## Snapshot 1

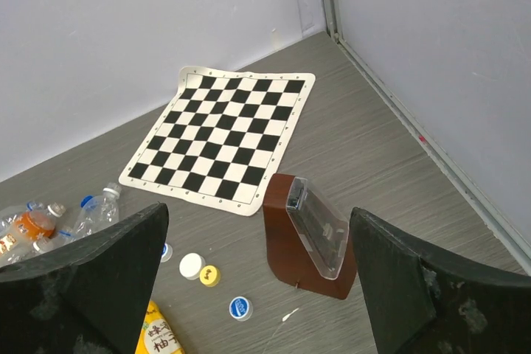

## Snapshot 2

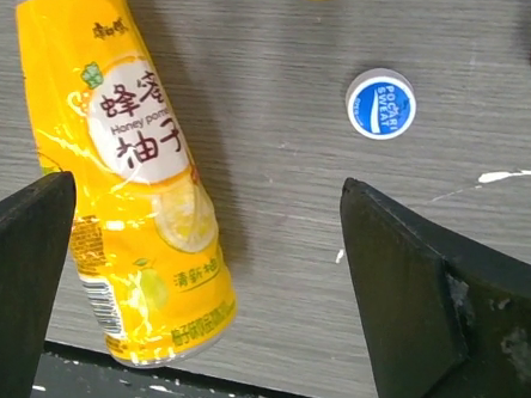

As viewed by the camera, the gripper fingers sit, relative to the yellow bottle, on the right.
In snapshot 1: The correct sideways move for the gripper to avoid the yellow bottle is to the right.
